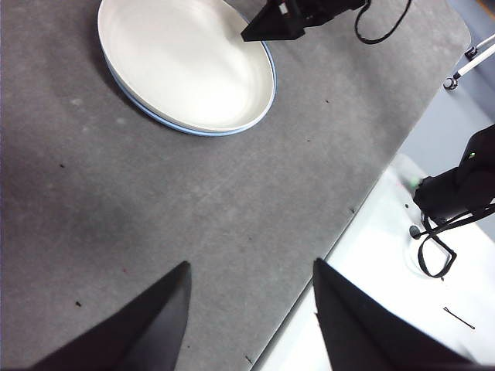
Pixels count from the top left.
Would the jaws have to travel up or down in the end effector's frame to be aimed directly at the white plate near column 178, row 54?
up
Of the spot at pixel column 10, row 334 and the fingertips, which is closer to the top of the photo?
The fingertips
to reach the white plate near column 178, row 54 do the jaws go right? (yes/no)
No
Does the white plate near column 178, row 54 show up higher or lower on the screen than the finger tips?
Higher
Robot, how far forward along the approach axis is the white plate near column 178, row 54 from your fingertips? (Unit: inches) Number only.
13.1
